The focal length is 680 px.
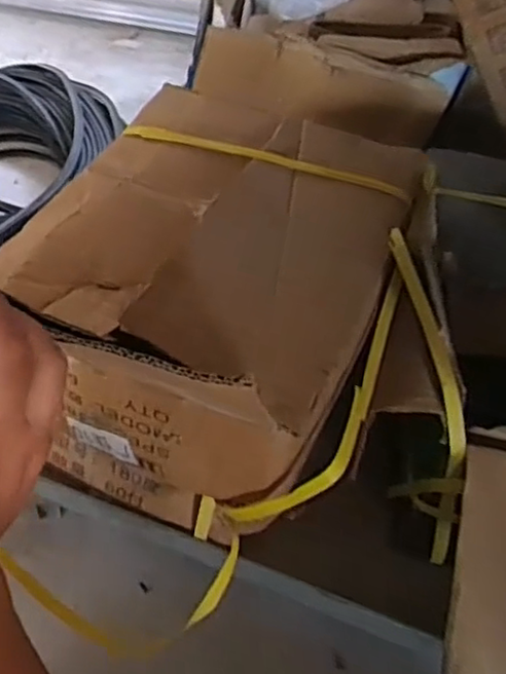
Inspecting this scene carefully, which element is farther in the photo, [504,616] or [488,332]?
[488,332]

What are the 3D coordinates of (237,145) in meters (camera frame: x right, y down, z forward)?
(-0.018, -0.190, 0.655)

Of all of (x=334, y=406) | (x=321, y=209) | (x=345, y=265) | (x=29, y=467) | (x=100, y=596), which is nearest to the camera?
(x=29, y=467)

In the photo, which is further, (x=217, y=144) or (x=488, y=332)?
(x=488, y=332)

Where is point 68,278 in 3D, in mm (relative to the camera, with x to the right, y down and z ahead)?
(-144, -45, 503)

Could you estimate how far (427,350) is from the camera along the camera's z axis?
548 millimetres

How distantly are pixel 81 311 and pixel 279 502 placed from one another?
0.20 m

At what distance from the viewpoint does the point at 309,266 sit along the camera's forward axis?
0.54 meters

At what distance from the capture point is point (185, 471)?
53.2cm

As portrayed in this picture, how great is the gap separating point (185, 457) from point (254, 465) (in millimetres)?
55

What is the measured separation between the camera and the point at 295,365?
1.594 feet

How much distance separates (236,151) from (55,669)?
1.728 ft

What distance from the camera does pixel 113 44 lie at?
1.64 m

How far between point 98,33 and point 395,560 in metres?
1.53

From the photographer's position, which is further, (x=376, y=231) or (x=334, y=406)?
(x=376, y=231)

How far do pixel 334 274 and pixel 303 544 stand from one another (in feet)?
1.02

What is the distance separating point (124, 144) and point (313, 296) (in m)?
0.26

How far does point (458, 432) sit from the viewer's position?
544mm

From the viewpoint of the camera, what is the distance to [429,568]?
66.7 cm

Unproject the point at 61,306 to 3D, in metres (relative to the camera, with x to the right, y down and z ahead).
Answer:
(-0.143, -0.023, 0.483)

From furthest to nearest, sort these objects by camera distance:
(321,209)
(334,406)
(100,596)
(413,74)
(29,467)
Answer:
(413,74)
(100,596)
(321,209)
(334,406)
(29,467)

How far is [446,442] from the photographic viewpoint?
0.55 metres

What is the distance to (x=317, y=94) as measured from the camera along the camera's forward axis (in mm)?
990
